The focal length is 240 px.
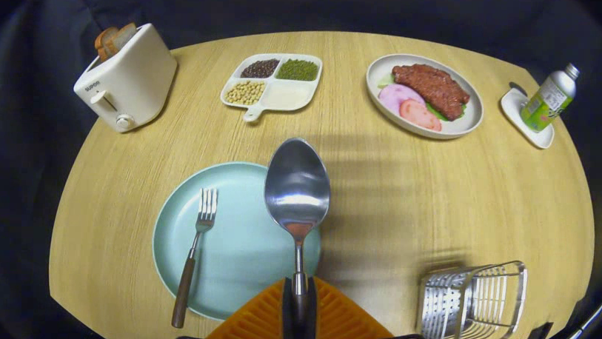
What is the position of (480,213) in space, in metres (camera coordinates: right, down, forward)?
(0.247, 0.065, 0.261)

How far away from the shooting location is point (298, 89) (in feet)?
1.304

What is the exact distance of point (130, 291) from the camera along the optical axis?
0.254m

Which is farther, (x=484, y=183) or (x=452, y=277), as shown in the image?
(x=484, y=183)

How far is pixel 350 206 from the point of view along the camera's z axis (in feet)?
0.964

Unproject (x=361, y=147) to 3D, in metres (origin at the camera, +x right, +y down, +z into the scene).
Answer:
(0.086, -0.036, 0.337)

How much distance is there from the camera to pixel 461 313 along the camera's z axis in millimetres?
126

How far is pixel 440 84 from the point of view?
13.50 inches

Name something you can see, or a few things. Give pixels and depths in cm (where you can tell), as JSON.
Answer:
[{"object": "round wooden table", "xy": [397, 203], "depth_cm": 28.8}, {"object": "spoon", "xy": [297, 186], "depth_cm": 16.6}, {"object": "bottle", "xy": [550, 99]}, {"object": "light blue plate", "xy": [241, 262], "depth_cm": 26.7}, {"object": "white toaster", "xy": [127, 84], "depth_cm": 31.4}, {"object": "fork", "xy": [194, 254], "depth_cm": 25.6}]

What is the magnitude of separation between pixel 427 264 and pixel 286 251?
0.569ft

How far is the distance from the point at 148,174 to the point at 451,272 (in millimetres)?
460

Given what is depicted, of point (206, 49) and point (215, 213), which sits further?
point (206, 49)

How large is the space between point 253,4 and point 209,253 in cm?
68.2

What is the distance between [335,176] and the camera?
0.318m

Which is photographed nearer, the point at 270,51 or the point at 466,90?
the point at 466,90

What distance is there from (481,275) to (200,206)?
1.272 feet

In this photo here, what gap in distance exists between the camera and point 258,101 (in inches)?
15.46

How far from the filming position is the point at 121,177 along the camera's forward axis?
1.168 ft
